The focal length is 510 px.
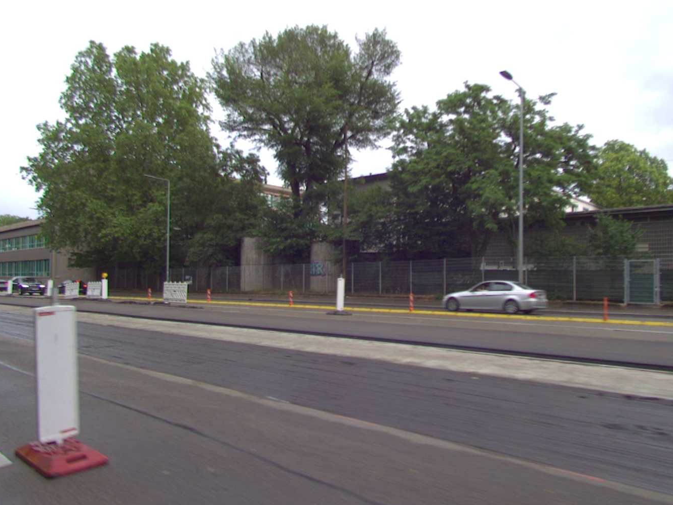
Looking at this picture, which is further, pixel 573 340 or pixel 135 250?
pixel 135 250

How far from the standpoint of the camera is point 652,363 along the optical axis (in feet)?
24.7

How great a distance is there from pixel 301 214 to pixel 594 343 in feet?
112

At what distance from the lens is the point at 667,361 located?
7584mm

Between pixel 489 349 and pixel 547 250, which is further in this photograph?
pixel 547 250

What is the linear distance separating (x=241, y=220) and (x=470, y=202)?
86.6ft

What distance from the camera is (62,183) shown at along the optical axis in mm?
52147

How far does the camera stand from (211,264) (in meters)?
45.8

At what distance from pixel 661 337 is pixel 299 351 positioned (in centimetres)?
765

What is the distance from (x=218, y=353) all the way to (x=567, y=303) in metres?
15.1

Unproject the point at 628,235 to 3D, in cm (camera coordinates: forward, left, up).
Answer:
(2395, -1421, 78)

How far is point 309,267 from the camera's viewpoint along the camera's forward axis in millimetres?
43581

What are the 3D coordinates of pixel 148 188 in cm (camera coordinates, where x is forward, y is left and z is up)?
(5218, 1889, 625)

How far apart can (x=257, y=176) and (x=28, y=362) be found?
139ft

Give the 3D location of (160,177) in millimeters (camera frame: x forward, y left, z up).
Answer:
(56520, 19227, 7927)

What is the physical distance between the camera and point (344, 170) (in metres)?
35.7

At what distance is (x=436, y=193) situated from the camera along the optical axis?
30.7 metres

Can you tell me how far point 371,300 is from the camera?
33.6m

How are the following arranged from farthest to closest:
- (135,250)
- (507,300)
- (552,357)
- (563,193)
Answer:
1. (135,250)
2. (563,193)
3. (507,300)
4. (552,357)

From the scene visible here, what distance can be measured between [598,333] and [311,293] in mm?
29414

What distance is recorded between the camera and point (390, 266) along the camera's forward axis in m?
33.9

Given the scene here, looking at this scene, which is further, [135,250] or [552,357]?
[135,250]

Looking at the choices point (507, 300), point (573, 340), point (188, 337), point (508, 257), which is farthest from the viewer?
point (508, 257)
